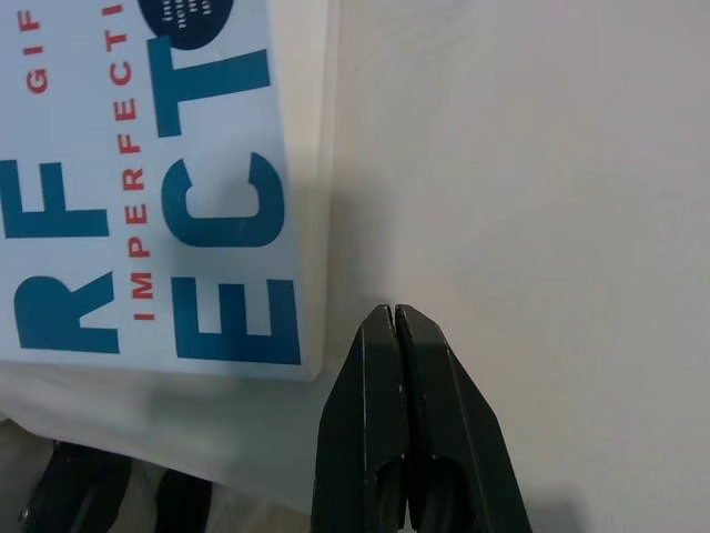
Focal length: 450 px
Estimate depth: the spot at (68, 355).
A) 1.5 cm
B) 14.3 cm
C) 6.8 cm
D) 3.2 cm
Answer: B
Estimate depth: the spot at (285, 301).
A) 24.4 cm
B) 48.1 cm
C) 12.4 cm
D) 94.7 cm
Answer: C
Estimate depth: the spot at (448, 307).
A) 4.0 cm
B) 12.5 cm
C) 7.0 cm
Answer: B
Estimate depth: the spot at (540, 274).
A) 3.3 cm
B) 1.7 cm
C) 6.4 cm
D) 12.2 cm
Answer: D
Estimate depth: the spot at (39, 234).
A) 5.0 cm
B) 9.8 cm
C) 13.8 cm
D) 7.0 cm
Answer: C
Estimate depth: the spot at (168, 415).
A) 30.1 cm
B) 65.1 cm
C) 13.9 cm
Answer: C
